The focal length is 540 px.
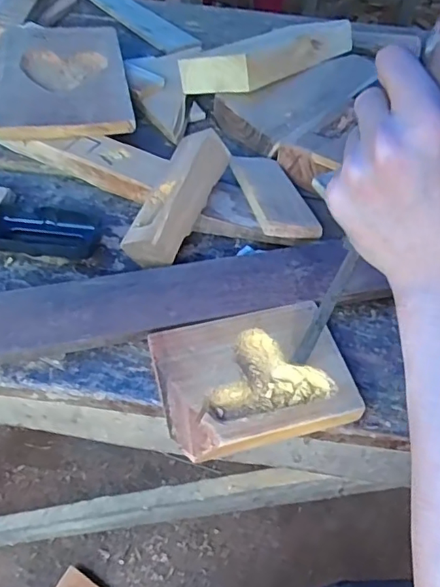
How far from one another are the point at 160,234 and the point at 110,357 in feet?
0.377

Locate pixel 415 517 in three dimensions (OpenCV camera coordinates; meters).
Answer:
(0.092, 0.105, 0.255)

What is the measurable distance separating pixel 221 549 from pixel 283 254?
2.359 ft

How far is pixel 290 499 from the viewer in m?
0.583

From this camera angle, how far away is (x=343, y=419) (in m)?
0.409

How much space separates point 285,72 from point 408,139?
48.0 centimetres

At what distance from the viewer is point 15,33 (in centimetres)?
71.8

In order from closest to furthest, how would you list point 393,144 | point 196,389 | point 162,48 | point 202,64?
1. point 393,144
2. point 196,389
3. point 202,64
4. point 162,48

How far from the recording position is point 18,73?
2.116ft

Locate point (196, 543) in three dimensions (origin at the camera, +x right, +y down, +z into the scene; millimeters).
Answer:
(-43, 462, 1003)

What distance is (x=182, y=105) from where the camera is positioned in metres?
0.679

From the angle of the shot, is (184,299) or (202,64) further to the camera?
(202,64)

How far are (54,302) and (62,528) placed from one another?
0.385 metres

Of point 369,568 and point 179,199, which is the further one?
point 369,568

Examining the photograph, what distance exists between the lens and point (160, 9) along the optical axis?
3.131 ft

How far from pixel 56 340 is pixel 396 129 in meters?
0.300

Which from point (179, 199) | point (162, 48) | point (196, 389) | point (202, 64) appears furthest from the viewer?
point (162, 48)

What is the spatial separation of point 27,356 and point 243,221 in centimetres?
23.7

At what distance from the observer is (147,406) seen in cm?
42.8

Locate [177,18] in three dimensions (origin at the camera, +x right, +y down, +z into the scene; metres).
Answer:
(-0.072, -0.464, 0.924)

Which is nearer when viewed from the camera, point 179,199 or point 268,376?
point 268,376

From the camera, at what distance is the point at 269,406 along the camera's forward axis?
0.416 m

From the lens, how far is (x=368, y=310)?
0.486 m
